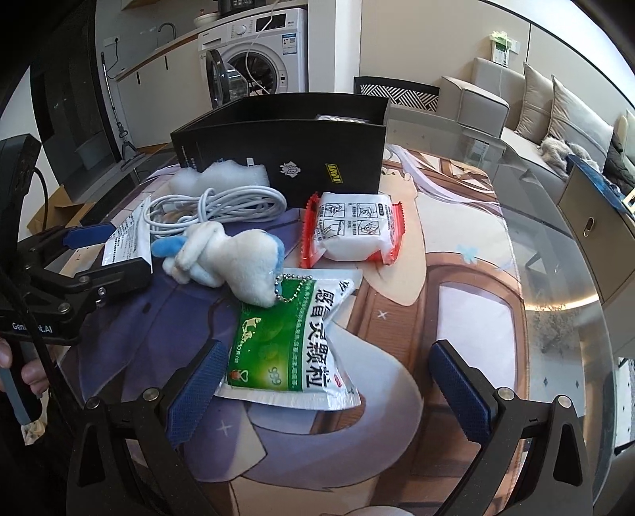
Prompt: camera frame is x forward, y left, z up. where is the red-and-white packet, in cm?
Response: (14.3, -0.9, 2.9)

Prompt: Roughly where is the white plush toy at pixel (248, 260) relative to the camera, in cm? Use x forward, y left, z up for the axes and give x, y, z.
Response: (11.2, 3.9, 0.7)

